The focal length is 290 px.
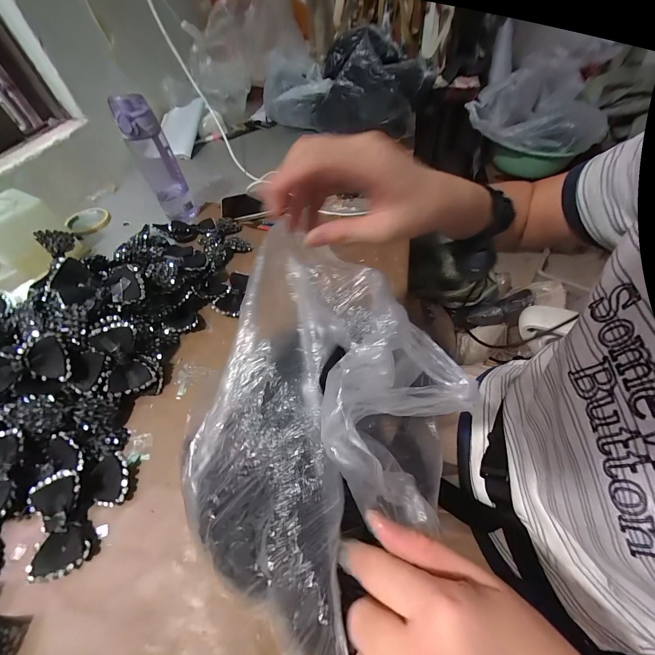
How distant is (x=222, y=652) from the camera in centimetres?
24.9

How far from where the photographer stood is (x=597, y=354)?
0.232m

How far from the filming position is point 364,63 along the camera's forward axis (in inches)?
28.42

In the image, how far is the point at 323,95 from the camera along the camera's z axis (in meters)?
0.785

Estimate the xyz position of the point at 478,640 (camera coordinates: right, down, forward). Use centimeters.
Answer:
(6.0, 12.3, 11.3)

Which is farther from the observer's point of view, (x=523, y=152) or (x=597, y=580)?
(x=523, y=152)

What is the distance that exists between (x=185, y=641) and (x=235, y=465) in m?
0.205

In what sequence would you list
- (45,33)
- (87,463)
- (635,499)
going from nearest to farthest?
(635,499)
(87,463)
(45,33)

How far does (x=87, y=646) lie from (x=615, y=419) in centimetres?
47.7

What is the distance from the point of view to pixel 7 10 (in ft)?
1.819

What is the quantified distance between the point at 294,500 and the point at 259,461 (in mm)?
36

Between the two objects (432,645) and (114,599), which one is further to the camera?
(114,599)

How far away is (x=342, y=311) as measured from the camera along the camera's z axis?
0.838 ft

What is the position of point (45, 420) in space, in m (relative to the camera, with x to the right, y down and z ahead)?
(-0.322, 0.106, 0.330)

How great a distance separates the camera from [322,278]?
0.286 meters

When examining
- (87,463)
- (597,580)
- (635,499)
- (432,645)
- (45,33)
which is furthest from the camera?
(45,33)

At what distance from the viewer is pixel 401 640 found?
12.4cm

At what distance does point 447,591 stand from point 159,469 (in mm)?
333

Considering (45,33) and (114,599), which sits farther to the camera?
(45,33)

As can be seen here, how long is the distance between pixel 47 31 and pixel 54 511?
1131 mm

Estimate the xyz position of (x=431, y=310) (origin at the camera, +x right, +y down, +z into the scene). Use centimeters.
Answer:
(41.4, -6.8, 114.7)

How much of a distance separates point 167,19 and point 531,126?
1.034 meters

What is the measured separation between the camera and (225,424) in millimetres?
212
